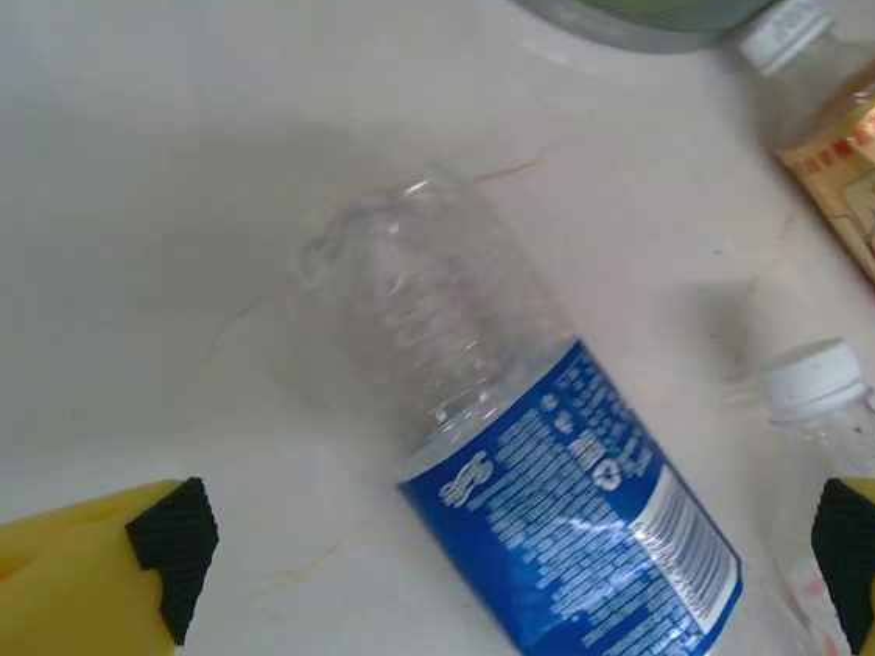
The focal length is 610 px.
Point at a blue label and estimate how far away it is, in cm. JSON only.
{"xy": [562, 510], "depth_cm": 14.2}
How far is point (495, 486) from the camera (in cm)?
14.0
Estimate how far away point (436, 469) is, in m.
0.139
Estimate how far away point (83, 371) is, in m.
0.160
